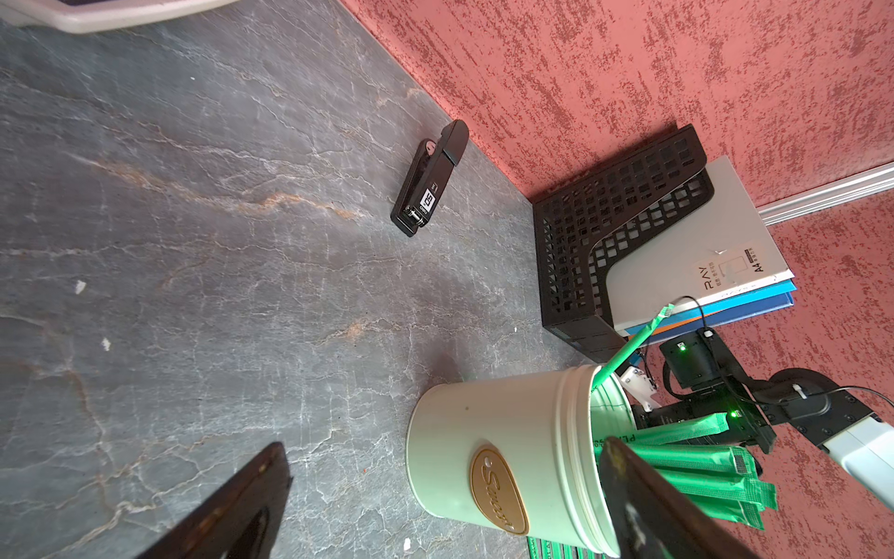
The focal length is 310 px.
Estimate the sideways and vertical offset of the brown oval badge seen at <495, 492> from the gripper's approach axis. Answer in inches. It's 1.4 in to the right and 5.0 in down in the gripper's frame.
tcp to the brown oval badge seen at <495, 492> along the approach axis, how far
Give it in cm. I'd say 6.4 cm.
